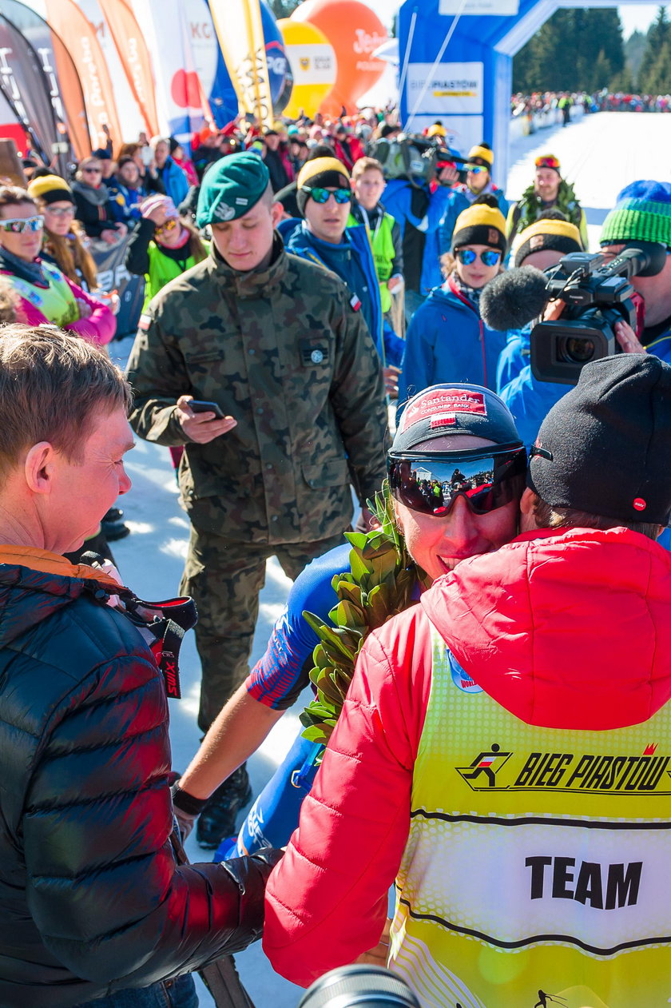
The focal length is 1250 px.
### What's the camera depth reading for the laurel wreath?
7.0 ft.

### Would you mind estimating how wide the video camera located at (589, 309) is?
0.7 ft.

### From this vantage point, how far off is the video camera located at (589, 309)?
8.6 ft.

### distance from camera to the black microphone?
9.3 ft.

